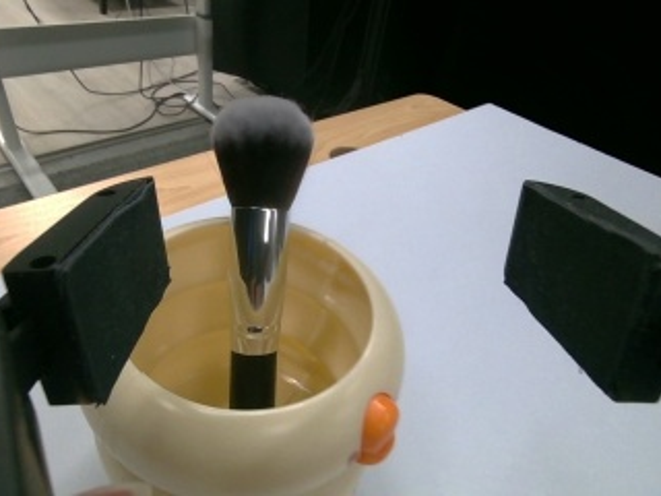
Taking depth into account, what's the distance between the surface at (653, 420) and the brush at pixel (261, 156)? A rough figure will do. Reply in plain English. Estimated: 26 cm.
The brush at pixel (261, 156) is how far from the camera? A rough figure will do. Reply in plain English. Around 13 cm.
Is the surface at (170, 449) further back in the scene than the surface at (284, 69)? No.
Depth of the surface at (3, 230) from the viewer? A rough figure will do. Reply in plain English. 31 cm or so.
